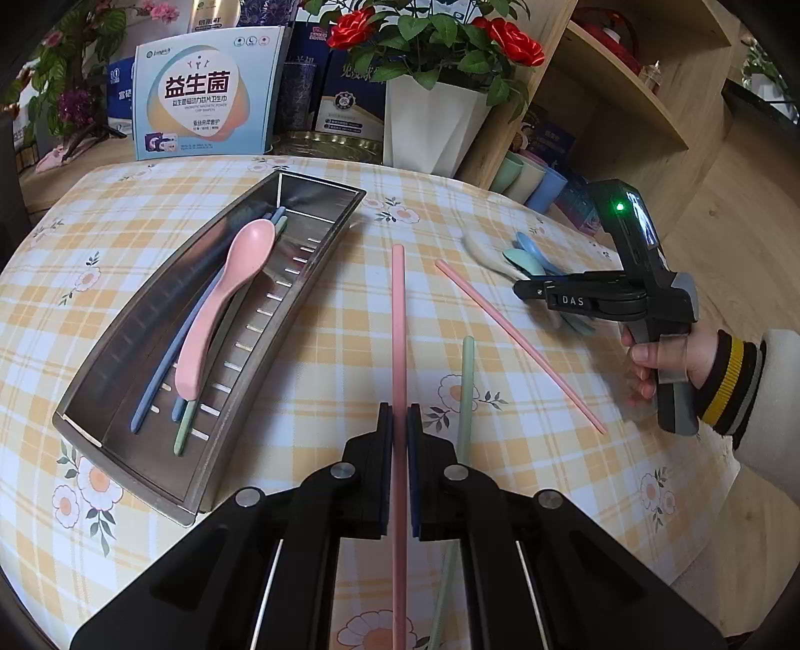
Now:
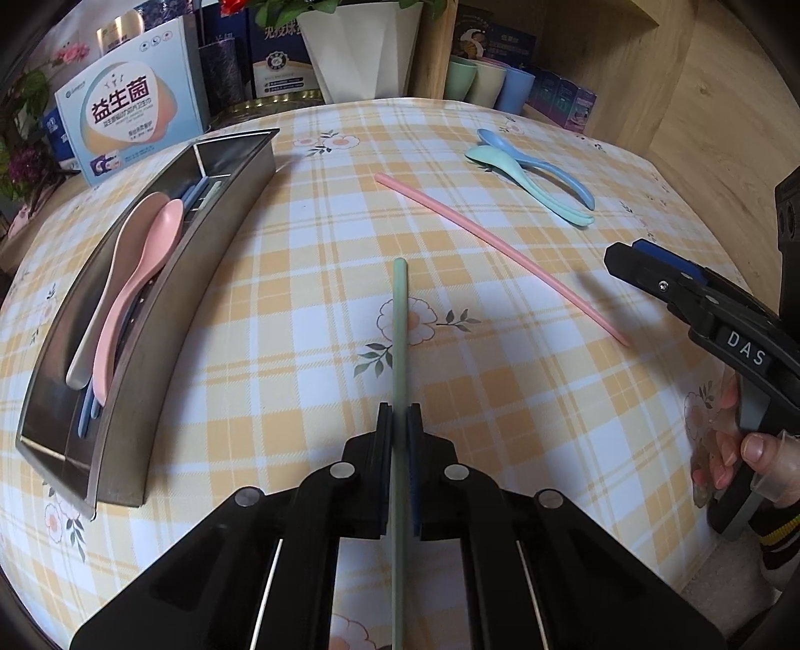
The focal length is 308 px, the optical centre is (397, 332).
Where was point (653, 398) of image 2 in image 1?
[618, 474]
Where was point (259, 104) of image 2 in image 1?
[317, 138]
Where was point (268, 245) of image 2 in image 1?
[348, 302]
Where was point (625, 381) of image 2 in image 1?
[599, 459]
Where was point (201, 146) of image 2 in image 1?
[285, 177]
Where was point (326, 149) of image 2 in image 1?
[392, 218]
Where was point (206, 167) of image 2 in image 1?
[281, 197]
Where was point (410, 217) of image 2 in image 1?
[462, 307]
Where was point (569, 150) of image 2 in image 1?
[582, 257]
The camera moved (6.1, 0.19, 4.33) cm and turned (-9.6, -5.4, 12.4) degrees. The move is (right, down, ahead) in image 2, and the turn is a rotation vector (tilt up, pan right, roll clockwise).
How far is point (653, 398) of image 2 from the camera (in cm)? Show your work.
Match in image 1: (618, 474)
Lens distortion: too large to triangulate
Depth ≈ 14.6 cm
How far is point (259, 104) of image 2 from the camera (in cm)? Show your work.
Match in image 1: (317, 138)
Lens distortion: too large to triangulate
Depth ≈ 43.2 cm
